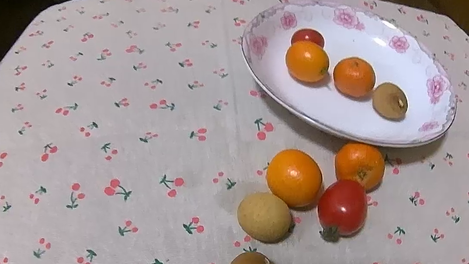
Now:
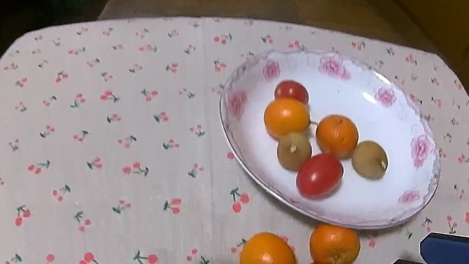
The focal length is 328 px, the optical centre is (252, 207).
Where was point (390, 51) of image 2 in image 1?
[401, 11]
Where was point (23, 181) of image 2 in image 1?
[51, 122]
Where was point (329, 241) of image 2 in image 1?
[354, 158]
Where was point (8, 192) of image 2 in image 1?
[35, 133]
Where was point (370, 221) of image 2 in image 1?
[393, 140]
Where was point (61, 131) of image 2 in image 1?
[89, 79]
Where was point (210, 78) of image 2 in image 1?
[231, 31]
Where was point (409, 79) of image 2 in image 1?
[421, 34]
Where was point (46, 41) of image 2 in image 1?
[70, 11]
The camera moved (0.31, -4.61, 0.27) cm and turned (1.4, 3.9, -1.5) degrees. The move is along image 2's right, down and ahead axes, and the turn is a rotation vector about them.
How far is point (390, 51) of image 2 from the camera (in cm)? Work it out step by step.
Match in image 1: (401, 11)
Lens distortion: too large to triangulate
Depth by eye: about 35.6 cm
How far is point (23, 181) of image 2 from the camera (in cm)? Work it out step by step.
Match in image 1: (51, 122)
Lens distortion: too large to triangulate
Depth by eye: about 20.6 cm
